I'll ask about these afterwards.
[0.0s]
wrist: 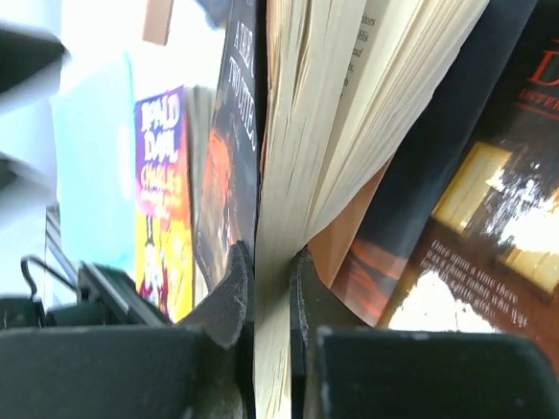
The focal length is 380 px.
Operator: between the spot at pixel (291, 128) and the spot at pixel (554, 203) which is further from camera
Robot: the spot at pixel (554, 203)
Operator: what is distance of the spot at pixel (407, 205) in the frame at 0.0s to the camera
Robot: 17.2 centimeters or so.
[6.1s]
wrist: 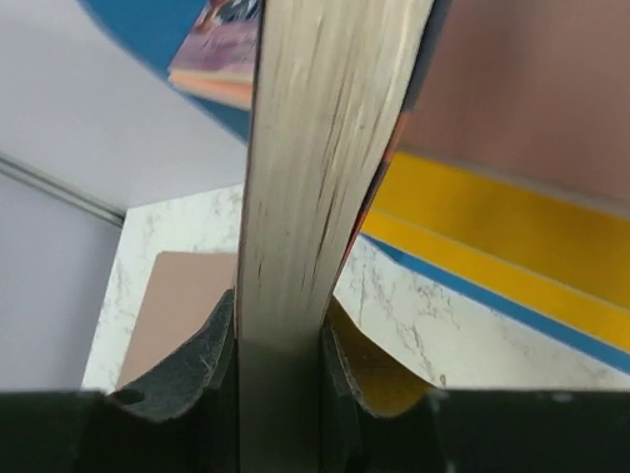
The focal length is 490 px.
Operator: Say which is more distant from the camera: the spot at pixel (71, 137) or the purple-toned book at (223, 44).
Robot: My answer is the spot at pixel (71, 137).
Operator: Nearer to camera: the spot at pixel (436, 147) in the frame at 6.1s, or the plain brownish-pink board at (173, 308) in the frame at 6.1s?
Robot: The spot at pixel (436, 147) in the frame at 6.1s is the nearer one.
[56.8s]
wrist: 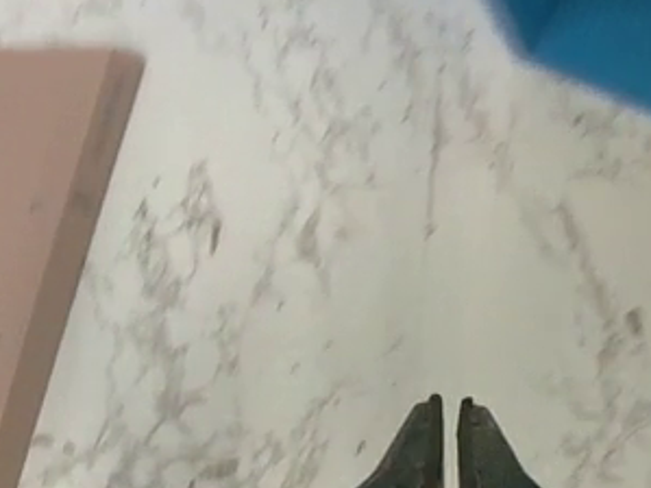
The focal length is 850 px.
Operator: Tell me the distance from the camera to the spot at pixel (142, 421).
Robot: Roughly 50.8 centimeters.
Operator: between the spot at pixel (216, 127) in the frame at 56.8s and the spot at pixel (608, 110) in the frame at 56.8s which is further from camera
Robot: The spot at pixel (216, 127) in the frame at 56.8s.
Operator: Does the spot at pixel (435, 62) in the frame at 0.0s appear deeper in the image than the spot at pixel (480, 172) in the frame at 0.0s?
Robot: No
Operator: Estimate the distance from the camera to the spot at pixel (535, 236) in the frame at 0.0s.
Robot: Its depth is about 13.5 centimeters.
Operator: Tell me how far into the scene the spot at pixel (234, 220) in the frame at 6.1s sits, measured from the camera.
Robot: I'd estimate 84.6 centimeters.
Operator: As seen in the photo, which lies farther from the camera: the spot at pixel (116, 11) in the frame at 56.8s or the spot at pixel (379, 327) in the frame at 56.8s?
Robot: The spot at pixel (116, 11) in the frame at 56.8s is more distant.
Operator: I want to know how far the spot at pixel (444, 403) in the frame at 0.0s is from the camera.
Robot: The spot at pixel (444, 403) in the frame at 0.0s sits about 3.0 centimeters away.
